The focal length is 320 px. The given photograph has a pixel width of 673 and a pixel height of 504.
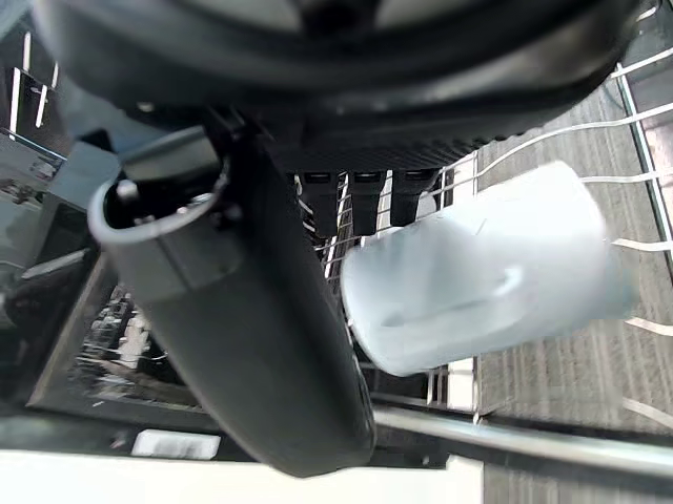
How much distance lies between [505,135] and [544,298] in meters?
0.09

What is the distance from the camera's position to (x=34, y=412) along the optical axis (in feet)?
0.60

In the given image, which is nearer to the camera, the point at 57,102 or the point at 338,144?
the point at 338,144

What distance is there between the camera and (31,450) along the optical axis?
0.18m

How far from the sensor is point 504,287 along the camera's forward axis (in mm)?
122

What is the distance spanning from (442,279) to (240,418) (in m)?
0.09

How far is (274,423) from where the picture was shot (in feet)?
0.23

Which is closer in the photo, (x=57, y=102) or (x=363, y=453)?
(x=363, y=453)

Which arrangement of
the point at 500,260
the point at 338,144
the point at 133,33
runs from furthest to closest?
the point at 500,260, the point at 338,144, the point at 133,33

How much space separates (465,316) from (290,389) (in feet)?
0.28

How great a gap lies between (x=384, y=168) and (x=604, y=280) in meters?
0.11

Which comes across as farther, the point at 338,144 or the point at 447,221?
the point at 447,221

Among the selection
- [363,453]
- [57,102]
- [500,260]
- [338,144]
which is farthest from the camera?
[57,102]

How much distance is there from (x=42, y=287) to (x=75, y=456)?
0.352 ft

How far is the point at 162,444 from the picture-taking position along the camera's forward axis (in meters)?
0.23

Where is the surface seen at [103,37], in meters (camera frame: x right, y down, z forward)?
(-0.031, -0.028, 0.040)

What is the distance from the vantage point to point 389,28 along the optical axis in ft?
0.13

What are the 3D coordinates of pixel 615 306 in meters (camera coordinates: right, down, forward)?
(0.115, 0.020, 0.132)

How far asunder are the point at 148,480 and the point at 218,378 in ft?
0.75

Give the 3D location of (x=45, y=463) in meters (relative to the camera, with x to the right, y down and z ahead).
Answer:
(-0.174, 0.121, 0.181)

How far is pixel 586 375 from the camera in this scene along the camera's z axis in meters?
0.49

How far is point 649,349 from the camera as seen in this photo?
1.477 ft

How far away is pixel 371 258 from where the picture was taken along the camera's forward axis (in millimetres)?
161
